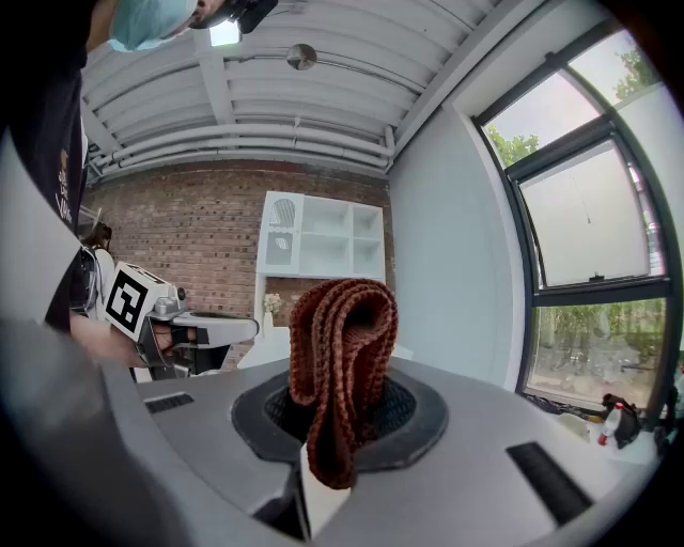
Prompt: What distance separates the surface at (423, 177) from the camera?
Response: ~1310 millimeters.

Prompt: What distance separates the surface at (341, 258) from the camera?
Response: ~1529 millimeters.

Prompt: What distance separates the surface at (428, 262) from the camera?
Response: ~1285 millimeters.

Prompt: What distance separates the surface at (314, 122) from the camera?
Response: ~1406 millimeters.

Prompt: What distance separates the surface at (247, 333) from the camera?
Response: ~180 millimeters.

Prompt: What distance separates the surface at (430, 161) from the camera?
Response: ~1205 millimeters.

